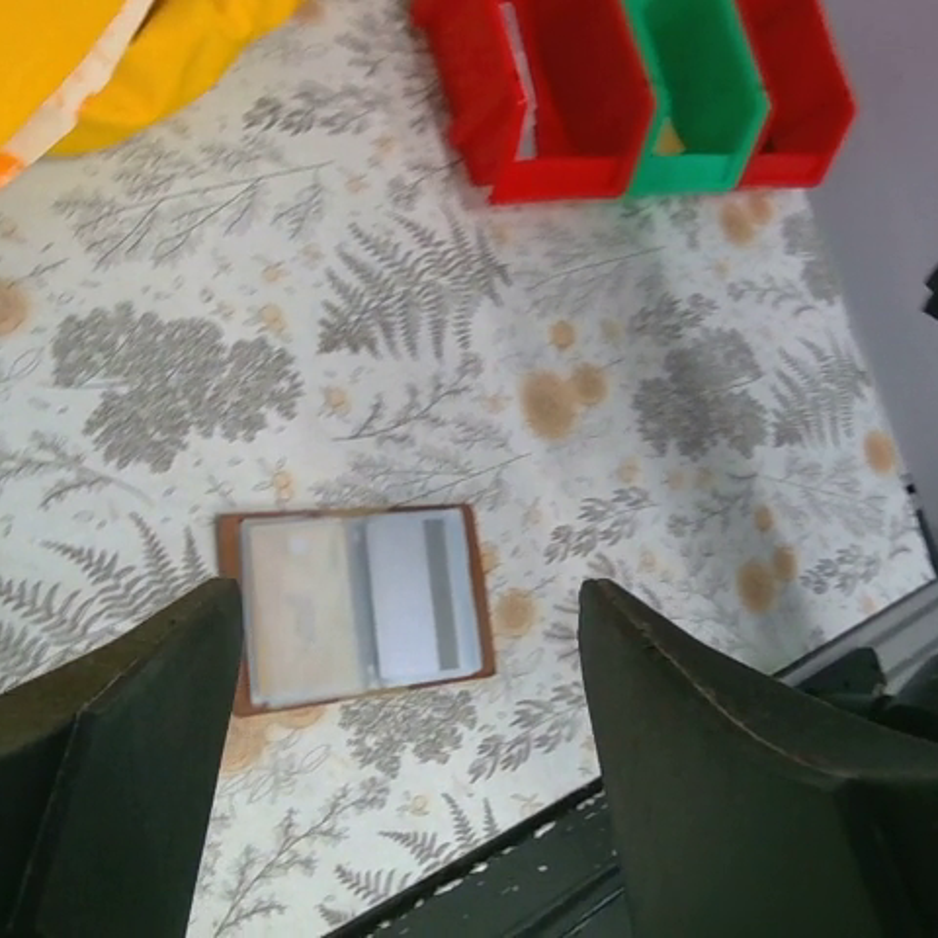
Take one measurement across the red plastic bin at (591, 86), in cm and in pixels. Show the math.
Actual span ≈ 13.7 cm
Edges: (448, 101), (651, 101)
Span in the image = 651 - 448 = 203 px
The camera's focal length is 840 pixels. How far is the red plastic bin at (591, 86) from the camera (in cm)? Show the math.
Distance from the camera = focal length * actual span / span in the image = 840 * 13.7 / 203 = 56.7 cm
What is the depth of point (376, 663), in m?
0.456
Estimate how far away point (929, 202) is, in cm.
73.6
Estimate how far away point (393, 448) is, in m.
0.499
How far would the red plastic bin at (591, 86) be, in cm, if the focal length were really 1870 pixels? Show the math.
Distance from the camera = focal length * actual span / span in the image = 1870 * 13.7 / 203 = 126.2 cm
